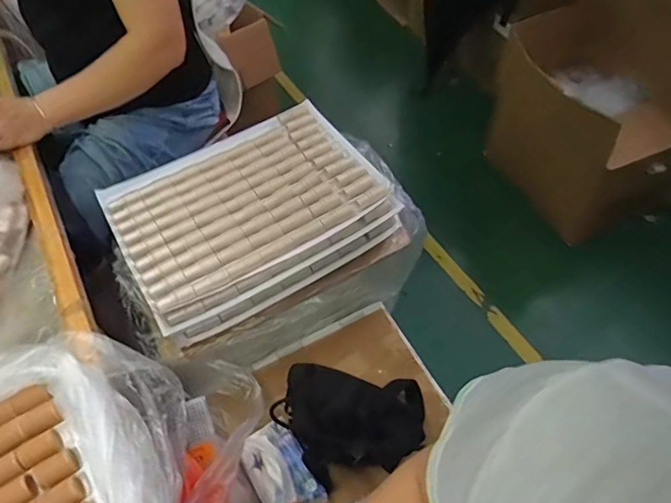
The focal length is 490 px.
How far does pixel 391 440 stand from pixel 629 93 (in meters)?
1.26

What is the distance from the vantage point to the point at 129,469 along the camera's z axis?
0.46 metres

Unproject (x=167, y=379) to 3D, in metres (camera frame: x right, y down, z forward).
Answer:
(-0.194, 0.149, 0.564)

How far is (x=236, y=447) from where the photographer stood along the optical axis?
697 millimetres

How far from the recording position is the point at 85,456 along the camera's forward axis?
0.48 metres

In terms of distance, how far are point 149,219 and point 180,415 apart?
1.310 ft

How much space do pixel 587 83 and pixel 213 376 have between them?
4.439 feet

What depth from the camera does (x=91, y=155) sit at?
3.026 ft

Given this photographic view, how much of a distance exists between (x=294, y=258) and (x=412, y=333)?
0.83 metres

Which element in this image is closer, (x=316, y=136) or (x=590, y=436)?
(x=590, y=436)

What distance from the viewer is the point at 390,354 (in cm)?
95.7

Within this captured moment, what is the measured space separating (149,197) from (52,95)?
0.22 m

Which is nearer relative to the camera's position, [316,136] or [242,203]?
[242,203]

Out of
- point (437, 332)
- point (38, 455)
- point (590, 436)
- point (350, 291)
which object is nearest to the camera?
point (590, 436)

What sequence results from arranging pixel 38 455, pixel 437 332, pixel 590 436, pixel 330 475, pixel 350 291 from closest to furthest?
1. pixel 590 436
2. pixel 38 455
3. pixel 330 475
4. pixel 350 291
5. pixel 437 332

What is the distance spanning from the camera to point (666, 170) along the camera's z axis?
4.314 feet

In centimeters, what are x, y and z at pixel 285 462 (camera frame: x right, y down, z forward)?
(-7.8, 32.7, 75.1)

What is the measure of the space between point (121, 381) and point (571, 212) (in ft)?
4.55

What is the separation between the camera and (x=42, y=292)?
652mm

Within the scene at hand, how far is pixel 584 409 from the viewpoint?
8.62 inches

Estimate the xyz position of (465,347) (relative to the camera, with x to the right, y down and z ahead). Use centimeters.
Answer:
(38.7, 28.8, 145.2)

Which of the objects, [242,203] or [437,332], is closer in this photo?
[242,203]

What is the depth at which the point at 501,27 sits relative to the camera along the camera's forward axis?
1.68m
